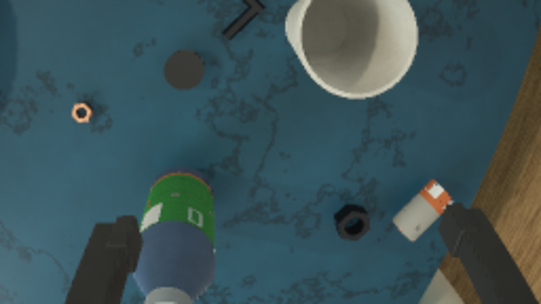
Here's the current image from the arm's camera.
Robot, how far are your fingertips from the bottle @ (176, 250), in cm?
roughly 13.6 cm
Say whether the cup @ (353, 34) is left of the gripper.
no
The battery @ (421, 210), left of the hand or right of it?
right
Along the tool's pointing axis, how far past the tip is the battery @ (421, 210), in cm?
roughly 18.7 cm
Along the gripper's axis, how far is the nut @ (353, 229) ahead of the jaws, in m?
roughly 0.197 m
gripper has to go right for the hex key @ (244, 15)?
no
